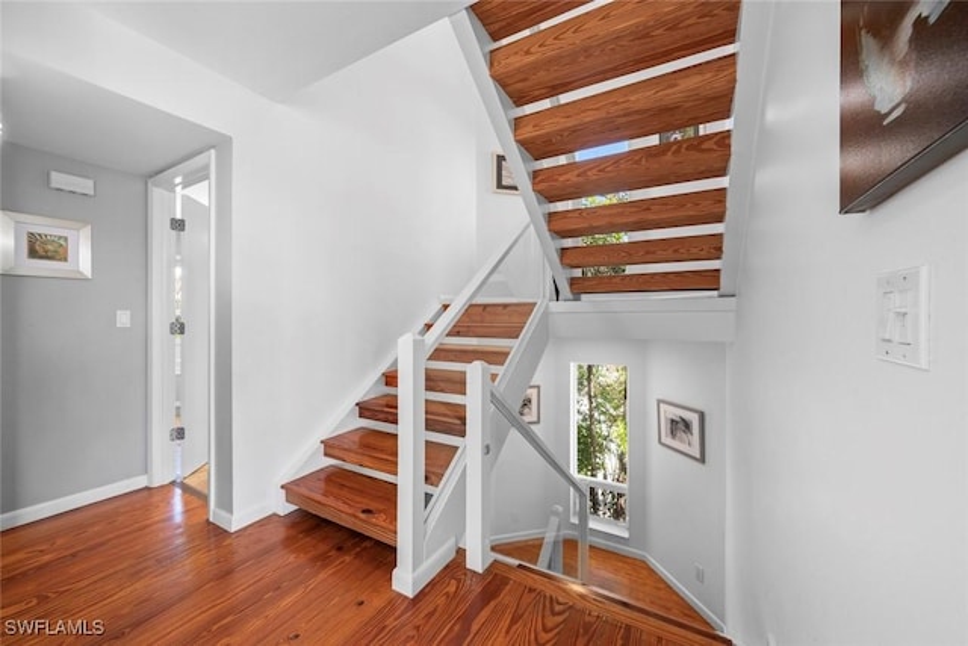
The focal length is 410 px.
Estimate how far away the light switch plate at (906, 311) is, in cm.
63.4
